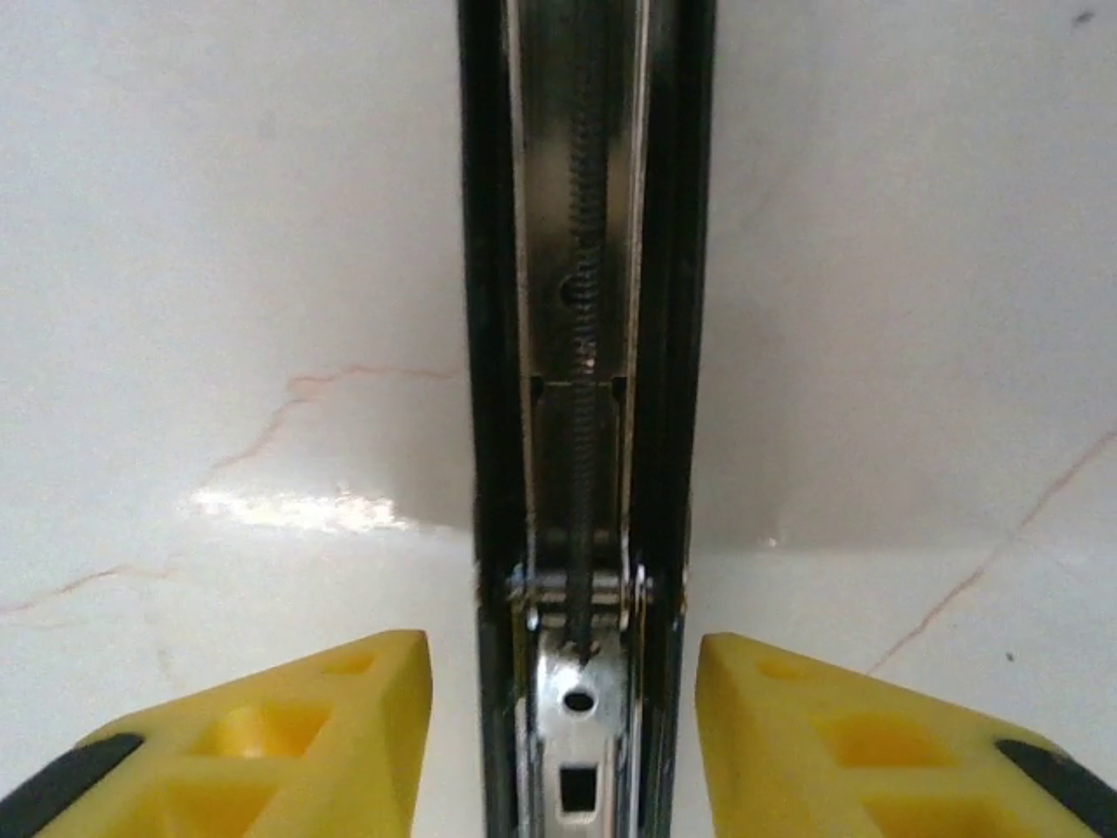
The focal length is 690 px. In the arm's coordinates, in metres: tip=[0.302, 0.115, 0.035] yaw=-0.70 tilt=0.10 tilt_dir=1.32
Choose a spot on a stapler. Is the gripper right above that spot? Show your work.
Stapler: at (583, 91)
Spot straight below the gripper: (564, 664)
Gap right in the image ≈ 0.002 m
Gap up in the image ≈ 0.071 m
Image right, in the arm's axes = (cos(yaw), sin(yaw)) = (cos(-0.70), sin(-0.70)) = (0.765, -0.644)
Image up, in the arm's axes = (-sin(yaw), cos(yaw)) = (0.644, 0.765)
Move = gap right · image right + gap up · image up = 0.002 · (0.765, -0.644) + 0.071 · (0.644, 0.765) = (0.047, 0.053) m
Target = tip + move = (0.302, 0.115) + (0.047, 0.053) = (0.349, 0.168) m
Distance to move = √(0.047² + 0.053²) = 0.071 m
Lined up (within 0.02 m)? 0.071 ≥ 0.02, so no
